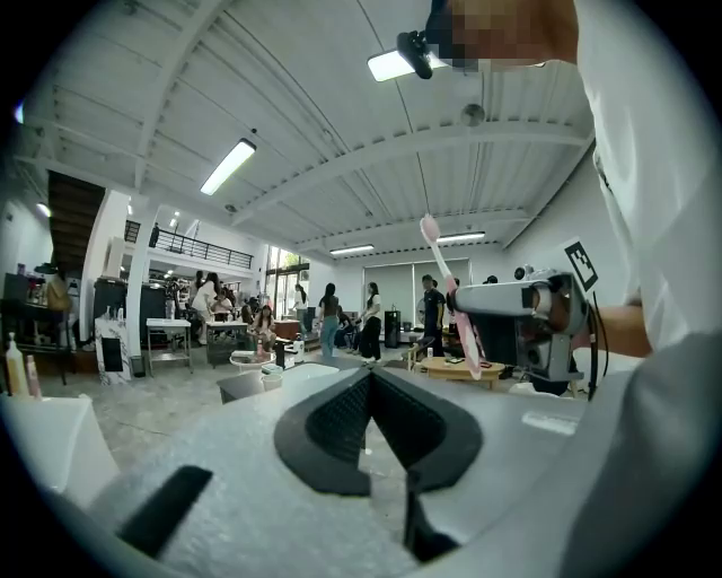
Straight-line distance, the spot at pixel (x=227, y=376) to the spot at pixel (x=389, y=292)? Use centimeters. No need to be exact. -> 456 cm
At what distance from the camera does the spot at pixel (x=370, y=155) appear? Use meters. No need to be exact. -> 1.57 m
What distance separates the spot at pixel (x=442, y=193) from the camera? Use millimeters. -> 2320 mm
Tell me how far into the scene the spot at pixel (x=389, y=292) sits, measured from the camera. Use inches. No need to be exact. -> 210 in
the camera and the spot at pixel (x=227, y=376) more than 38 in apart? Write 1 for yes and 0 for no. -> 1
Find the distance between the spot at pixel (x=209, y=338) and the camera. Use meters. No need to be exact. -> 2.29 m
